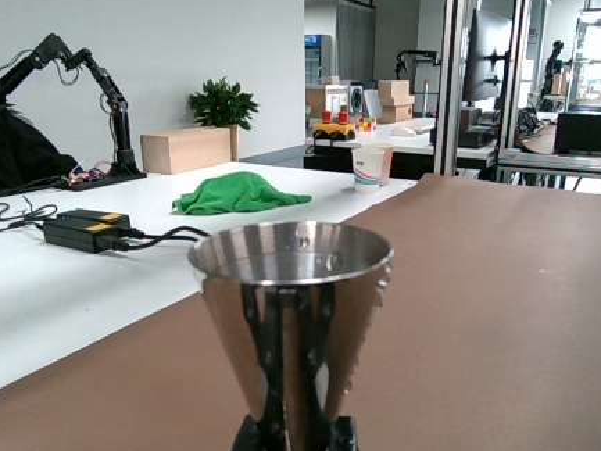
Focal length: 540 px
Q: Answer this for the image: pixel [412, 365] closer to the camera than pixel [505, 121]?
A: yes
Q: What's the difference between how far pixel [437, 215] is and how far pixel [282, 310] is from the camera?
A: roughly 789mm
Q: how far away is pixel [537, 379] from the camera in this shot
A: roughly 407mm
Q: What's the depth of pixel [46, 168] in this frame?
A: roughly 1583mm
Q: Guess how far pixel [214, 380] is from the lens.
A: roughly 413mm
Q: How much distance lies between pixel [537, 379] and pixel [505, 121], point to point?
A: roughly 1522mm
